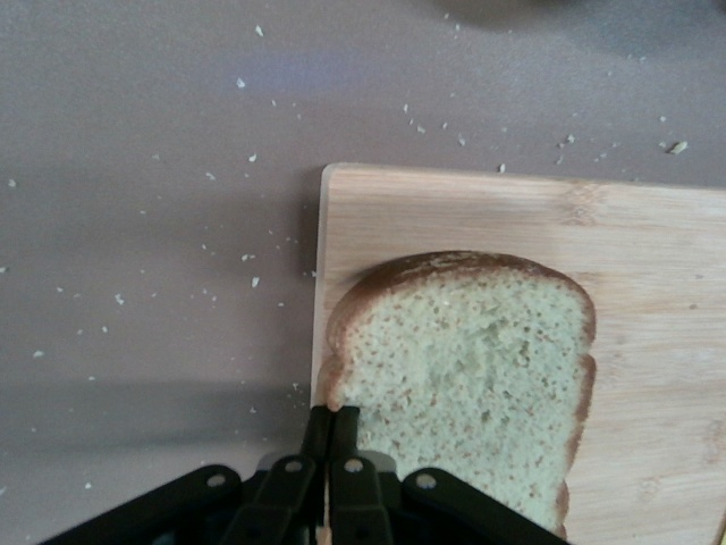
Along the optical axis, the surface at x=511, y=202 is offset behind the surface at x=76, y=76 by 3 cm.
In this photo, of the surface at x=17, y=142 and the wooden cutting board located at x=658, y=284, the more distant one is the wooden cutting board located at x=658, y=284.
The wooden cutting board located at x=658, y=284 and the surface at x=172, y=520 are 20 cm apart.
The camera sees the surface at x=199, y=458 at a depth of 18 cm.
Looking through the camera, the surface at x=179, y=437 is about 18 cm away.
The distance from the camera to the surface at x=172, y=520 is 10 cm.
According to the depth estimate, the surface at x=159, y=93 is 14 cm from the camera.
